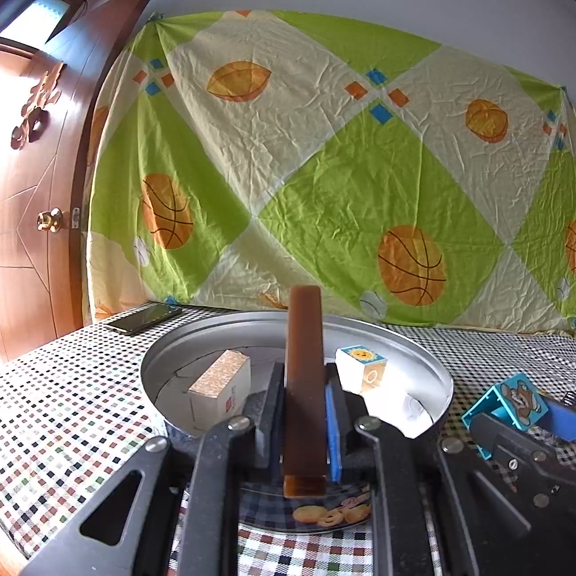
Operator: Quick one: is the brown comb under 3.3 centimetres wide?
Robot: Yes
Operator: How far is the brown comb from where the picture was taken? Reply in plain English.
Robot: It's roughly 10.6 centimetres from the lens.
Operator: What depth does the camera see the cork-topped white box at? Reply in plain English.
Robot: I'd say 20.1 centimetres.
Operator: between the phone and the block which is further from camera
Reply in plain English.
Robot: The more distant is the phone.
